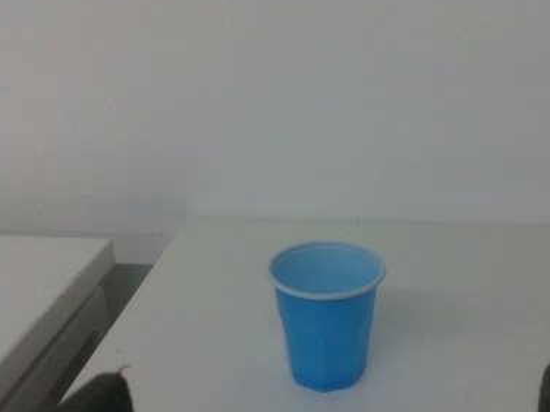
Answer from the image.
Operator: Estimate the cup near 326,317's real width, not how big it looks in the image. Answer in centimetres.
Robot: Approximately 5.6 centimetres
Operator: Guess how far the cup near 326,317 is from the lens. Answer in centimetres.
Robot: Approximately 37.2 centimetres
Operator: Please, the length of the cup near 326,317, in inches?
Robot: Approximately 3.6 inches
